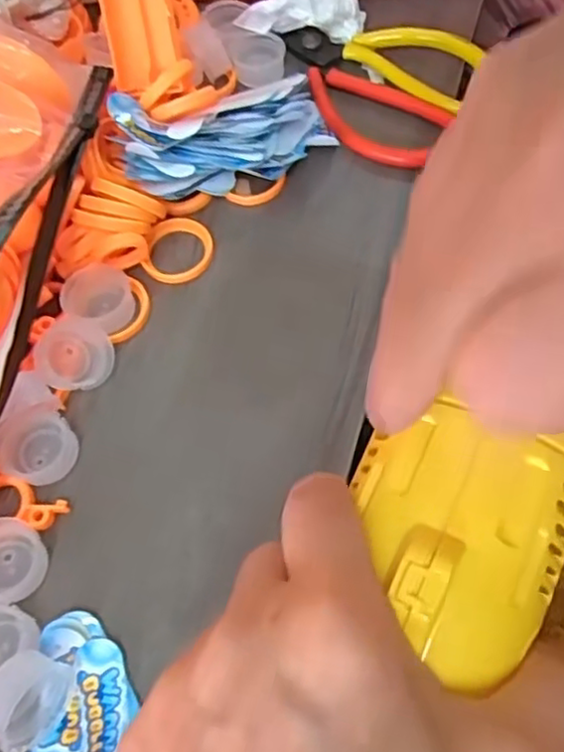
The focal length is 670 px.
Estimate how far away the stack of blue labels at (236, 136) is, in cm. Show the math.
Endpoints: (124, 161), (337, 141)
Physical span: about 10.6 cm
Span in the image = sqrt((337 - 124)^2 + (161 - 141)^2) = 214 px
Depth = focal length * physical span / span in the image = 670 * 10.6 / 214 = 33.2 cm
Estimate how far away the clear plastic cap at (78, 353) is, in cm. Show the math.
Endpoints: (32, 353), (114, 353)
Physical span: about 3.5 cm
Span in the image = 114 - 32 = 82 px
Depth = focal length * physical span / span in the image = 670 * 3.5 / 82 = 28.6 cm
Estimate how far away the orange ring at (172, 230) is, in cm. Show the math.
Endpoints: (140, 260), (211, 260)
Physical span: about 3.4 cm
Span in the image = 211 - 140 = 71 px
Depth = focal length * physical span / span in the image = 670 * 3.4 / 71 = 32.1 cm
